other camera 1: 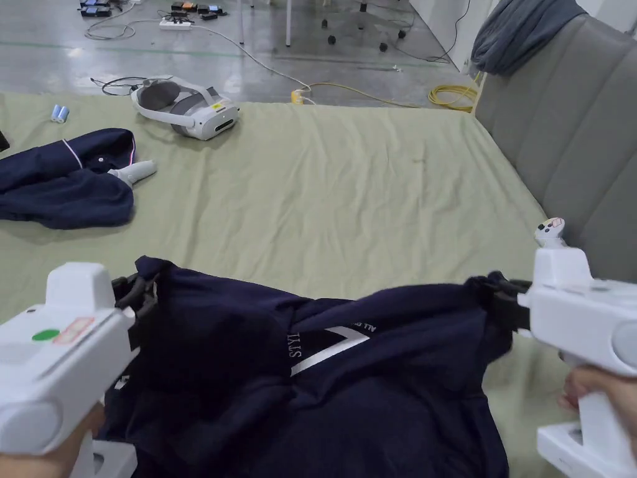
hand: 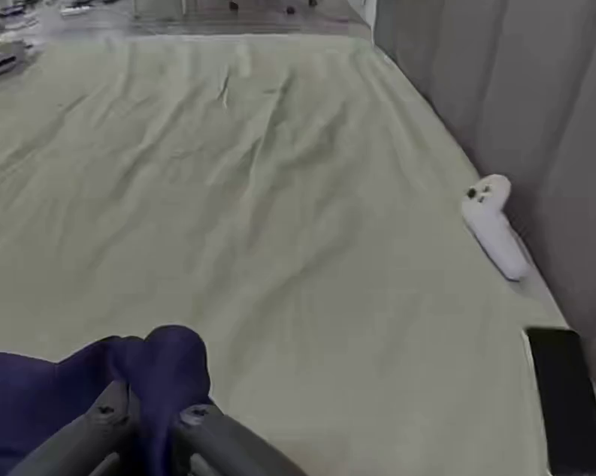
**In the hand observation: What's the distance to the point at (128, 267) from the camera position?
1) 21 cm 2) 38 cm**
2) 38 cm

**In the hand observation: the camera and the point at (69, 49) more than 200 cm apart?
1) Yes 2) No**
2) No

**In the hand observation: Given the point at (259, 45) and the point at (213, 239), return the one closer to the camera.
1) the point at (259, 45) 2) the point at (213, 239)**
2) the point at (213, 239)

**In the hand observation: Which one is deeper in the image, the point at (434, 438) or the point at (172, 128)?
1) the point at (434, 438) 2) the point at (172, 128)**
2) the point at (172, 128)

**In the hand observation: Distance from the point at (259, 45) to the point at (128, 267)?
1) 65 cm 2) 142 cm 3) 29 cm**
1) 65 cm

